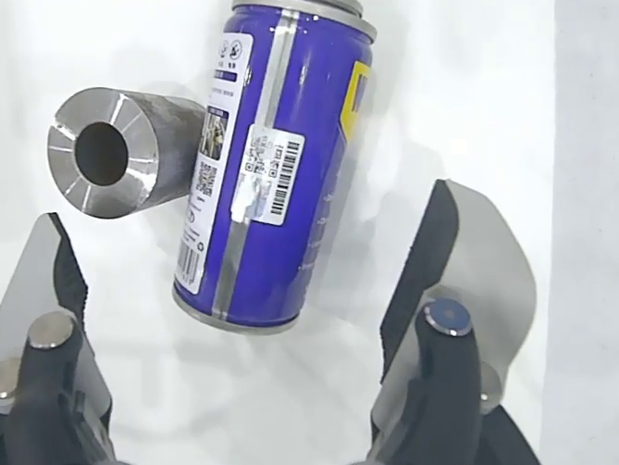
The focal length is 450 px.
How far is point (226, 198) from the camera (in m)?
0.128
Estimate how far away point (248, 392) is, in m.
0.190
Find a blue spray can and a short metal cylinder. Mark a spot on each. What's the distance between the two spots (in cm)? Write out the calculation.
Blue spray can: pixel (296, 45), depth ≈ 11.5 cm
Short metal cylinder: pixel (144, 157), depth ≈ 12.4 cm
Difference in the image plane ≈ 5.0 cm
Depth difference = 12.4 − 11.5 = 0.9 cm
Distance = √(difference in the image plane² + depth difference²) = √(5.0² + 0.9²) = 5.1 cm
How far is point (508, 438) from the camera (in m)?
0.078
